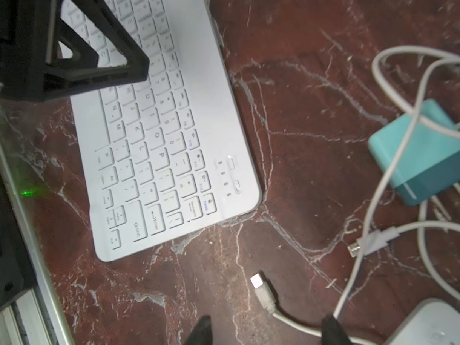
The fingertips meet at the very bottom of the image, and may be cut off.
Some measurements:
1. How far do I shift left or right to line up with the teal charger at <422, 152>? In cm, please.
Looks like 8.6 centimetres to the right.
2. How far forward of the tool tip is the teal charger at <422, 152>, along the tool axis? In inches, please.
Estimated 2.8 inches.
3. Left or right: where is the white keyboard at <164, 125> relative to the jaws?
Confirmed: left.
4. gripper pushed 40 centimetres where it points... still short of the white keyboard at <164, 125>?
no
